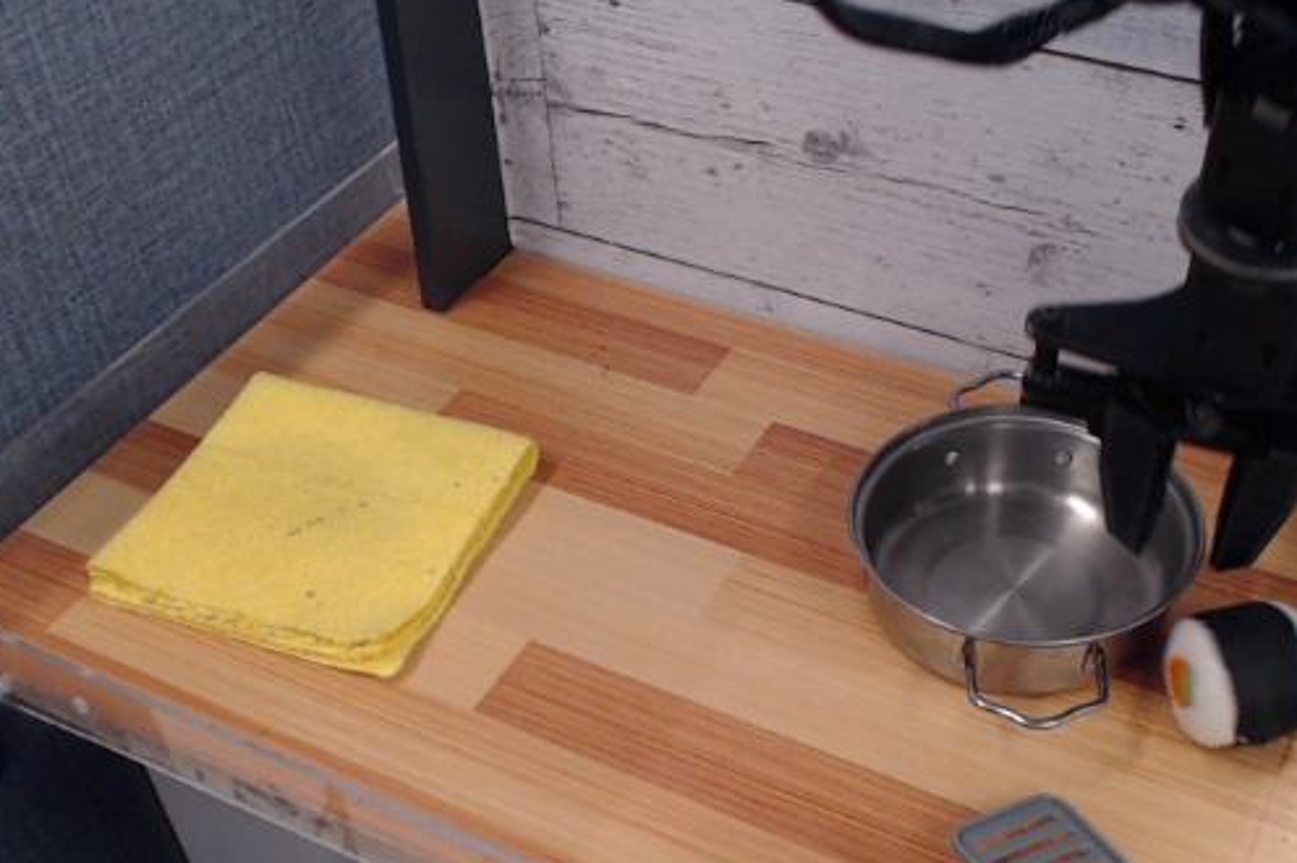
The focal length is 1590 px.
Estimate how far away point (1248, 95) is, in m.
0.335
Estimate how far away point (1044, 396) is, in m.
0.425
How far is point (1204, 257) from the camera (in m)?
0.358
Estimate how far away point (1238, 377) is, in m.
0.387
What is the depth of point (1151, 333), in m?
0.405
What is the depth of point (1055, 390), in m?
0.422
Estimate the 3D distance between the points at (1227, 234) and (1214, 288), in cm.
1.5
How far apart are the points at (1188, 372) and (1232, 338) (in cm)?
1.6
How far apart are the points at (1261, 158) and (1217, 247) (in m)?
0.023
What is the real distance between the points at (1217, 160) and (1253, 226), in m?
0.017
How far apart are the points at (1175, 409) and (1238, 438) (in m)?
0.017
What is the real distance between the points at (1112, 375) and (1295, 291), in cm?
6.7
